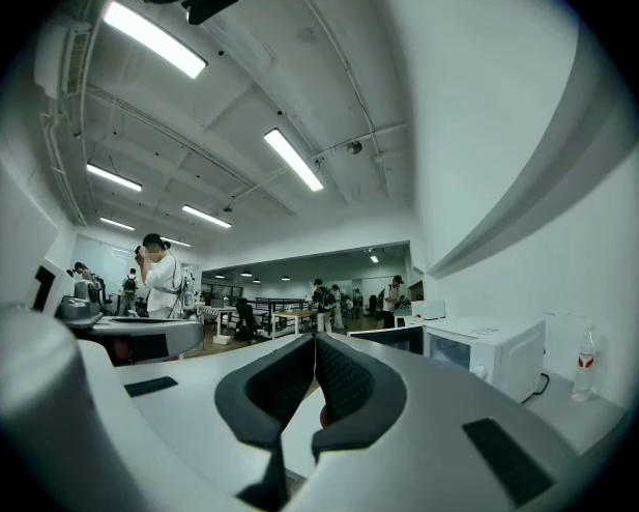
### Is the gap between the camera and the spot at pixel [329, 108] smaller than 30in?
no

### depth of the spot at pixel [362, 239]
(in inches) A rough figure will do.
about 122in

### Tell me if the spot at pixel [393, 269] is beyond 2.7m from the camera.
yes

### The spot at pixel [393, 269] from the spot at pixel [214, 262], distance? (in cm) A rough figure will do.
about 664cm

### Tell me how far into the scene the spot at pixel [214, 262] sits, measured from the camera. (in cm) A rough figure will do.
about 567cm

